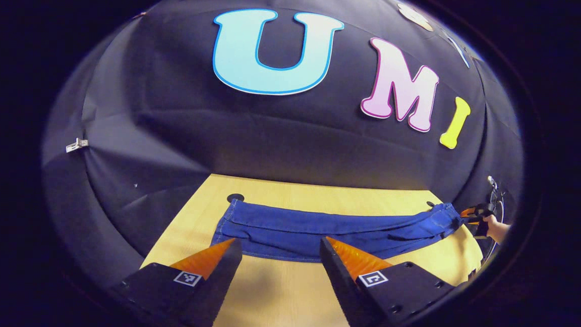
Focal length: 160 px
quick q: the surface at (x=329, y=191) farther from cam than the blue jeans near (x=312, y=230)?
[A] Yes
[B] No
A
